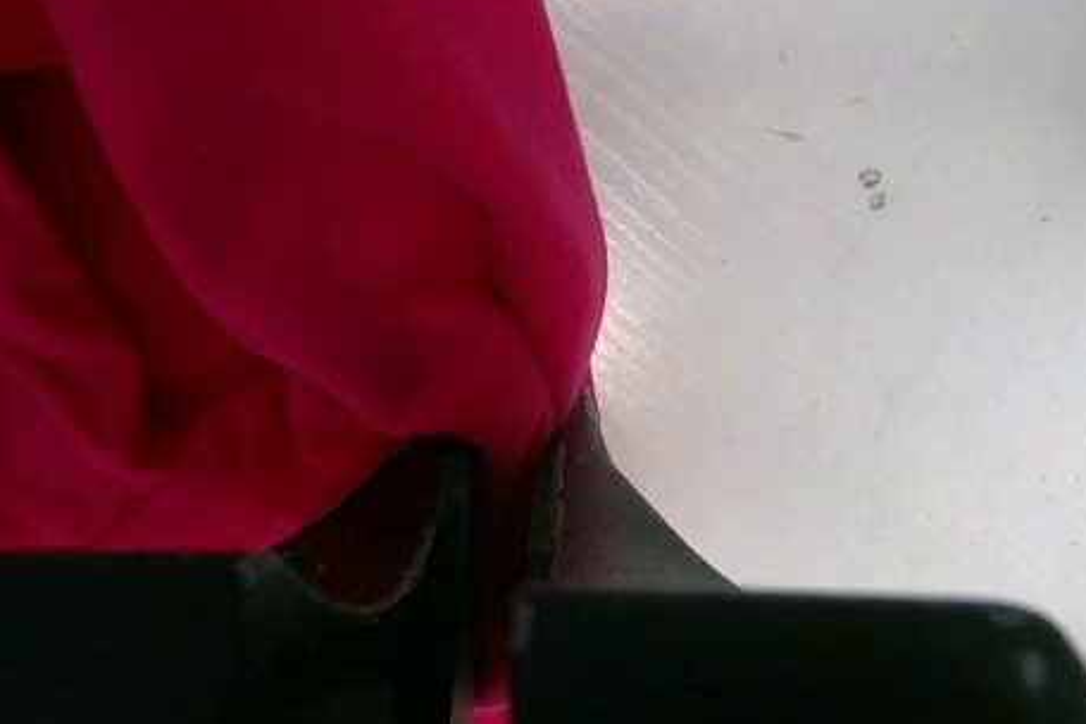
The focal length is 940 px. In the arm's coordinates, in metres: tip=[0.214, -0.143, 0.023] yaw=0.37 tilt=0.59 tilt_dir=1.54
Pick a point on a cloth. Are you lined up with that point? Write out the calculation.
Cloth: pixel (167, 65)
Going straight down, the gripper lands at: (506, 346)
Error right in the picture: about -0.045 m
Error up in the picture: about 0.055 m
Picture right, in the arm's axes = (cos(yaw), sin(yaw)) = (cos(0.37), sin(0.37)) = (0.932, 0.362)
Picture up, in the arm's axes = (-sin(yaw), cos(yaw)) = (-0.362, 0.932)
Move = error right * picture right + error up * picture up = -0.045 * (0.932, 0.362) + 0.055 * (-0.362, 0.932) = (-0.062, 0.035) m
Target = tip + move = (0.214, -0.143) + (-0.062, 0.035) = (0.152, -0.108) m
Distance to move = sqrt((-0.062)^2 + 0.035^2) = 0.071 m
Lined up (within 0.02 m)? 0.071 >= 0.02, so no
